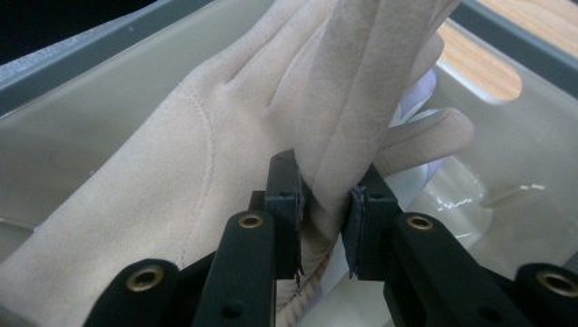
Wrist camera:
The range from the camera to the glove at (x=169, y=157) is 10 centimetres.
From where the picture was taken, point (x=479, y=45) is about 14 centimetres away.
The glove at (x=169, y=157) and point (x=421, y=252) sit about 8 centimetres from each other.
Along the camera's viewing axis, point (x=457, y=181) is 18 centimetres out.
The depth at point (x=524, y=292) is 5 centimetres.
Point (x=37, y=308) sits 9 centimetres from the camera.
Looking at point (x=421, y=252) and point (x=138, y=98), the one further back is point (x=138, y=98).
The distance separating point (x=457, y=181) and point (x=524, y=292) is roughly 14 centimetres.
